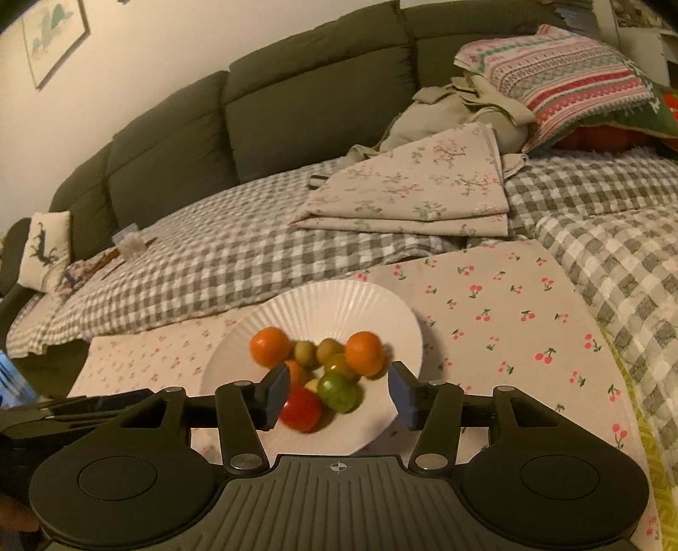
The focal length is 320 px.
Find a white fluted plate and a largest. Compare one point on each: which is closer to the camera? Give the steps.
White fluted plate: at (339, 297), depth ~ 33.3 cm
Largest: at (271, 346), depth ~ 29.2 cm
Comparison: 29.2 < 33.3
Closer to the camera: largest
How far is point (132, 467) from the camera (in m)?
0.046
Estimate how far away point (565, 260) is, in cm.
25.9
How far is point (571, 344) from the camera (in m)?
0.203
